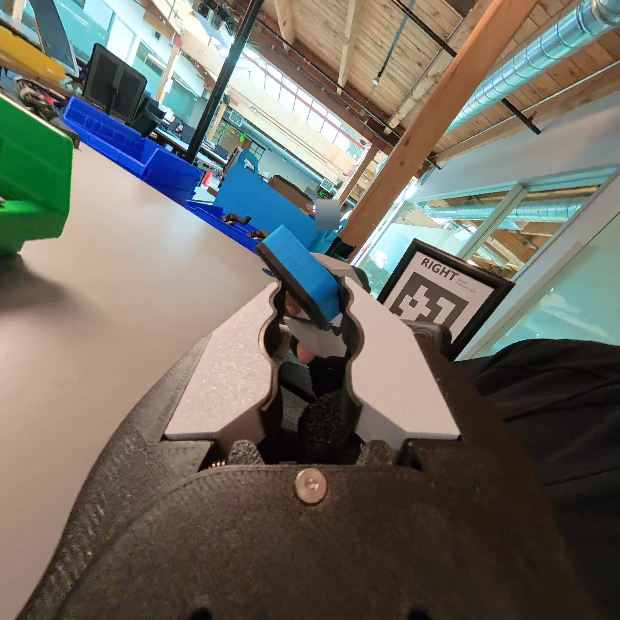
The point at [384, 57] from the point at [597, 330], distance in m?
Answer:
Around 4.62 metres
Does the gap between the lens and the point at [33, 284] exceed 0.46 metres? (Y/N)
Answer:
N
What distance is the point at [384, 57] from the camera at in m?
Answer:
Around 3.89 metres
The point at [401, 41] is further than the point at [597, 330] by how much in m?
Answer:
Around 2.01 metres
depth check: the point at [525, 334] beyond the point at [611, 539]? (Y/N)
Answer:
Y
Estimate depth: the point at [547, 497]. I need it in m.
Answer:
Around 0.21 metres
